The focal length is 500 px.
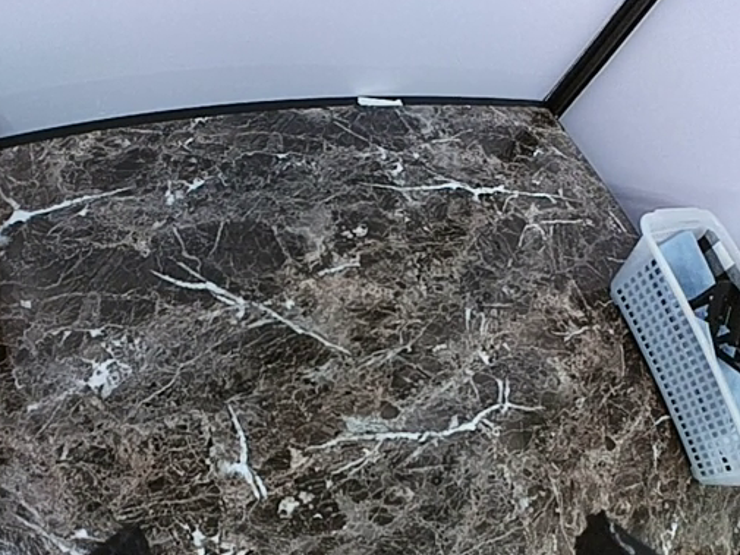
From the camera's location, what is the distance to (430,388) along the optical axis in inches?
16.20

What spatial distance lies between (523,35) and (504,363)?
1.536ft

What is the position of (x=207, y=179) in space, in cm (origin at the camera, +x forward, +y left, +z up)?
(43.7, 14.8, 9.0)

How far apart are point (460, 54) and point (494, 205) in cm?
22.1

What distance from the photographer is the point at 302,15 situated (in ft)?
1.507

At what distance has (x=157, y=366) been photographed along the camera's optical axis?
0.336 metres

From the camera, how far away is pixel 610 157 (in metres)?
0.769

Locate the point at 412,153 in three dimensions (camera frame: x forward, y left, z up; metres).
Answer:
(0.560, -0.049, 0.142)

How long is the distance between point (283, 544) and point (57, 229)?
0.300 metres

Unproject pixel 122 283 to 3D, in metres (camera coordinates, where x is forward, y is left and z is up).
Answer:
(0.357, 0.191, -0.004)

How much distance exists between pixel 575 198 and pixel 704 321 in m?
0.266

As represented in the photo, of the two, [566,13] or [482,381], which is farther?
[566,13]

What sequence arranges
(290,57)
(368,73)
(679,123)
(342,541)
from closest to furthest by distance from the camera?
(342,541) < (290,57) < (368,73) < (679,123)

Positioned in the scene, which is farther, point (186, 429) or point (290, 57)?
point (290, 57)

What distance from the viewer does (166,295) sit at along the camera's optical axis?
0.366 meters

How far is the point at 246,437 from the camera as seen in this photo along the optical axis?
33.5cm

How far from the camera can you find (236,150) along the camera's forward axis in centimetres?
46.8

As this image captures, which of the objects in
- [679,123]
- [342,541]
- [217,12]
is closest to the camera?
[342,541]

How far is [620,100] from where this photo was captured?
0.725 metres

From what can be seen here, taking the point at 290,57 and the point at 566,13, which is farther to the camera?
the point at 566,13

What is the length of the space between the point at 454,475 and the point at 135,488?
0.793 feet

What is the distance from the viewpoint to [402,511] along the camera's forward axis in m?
0.346

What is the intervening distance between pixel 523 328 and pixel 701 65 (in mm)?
508
